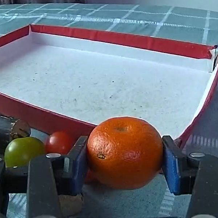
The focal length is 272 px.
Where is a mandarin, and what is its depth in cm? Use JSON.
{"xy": [124, 151], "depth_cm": 11.5}
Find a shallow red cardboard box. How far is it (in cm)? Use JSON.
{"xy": [70, 126], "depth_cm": 21.5}
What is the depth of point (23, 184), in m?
0.084
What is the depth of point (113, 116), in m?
0.268
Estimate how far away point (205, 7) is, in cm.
113.1
